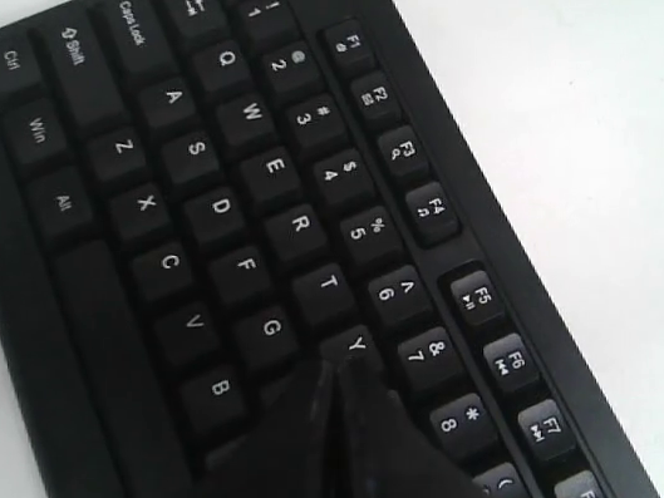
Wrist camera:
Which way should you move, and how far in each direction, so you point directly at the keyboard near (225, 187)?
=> left by 3.0 cm / up by 3.2 cm
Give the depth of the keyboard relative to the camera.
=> 17.8 cm
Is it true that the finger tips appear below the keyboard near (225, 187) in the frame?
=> yes
